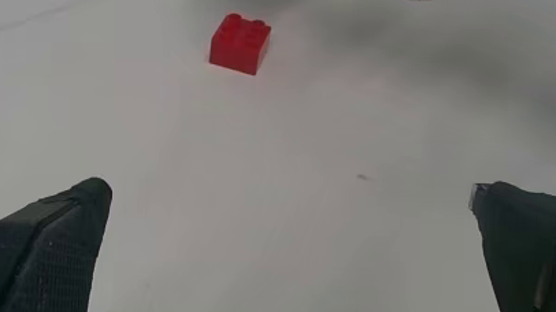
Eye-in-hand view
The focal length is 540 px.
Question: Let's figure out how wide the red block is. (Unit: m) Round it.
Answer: 0.03 m.

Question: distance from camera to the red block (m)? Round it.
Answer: 0.33 m.

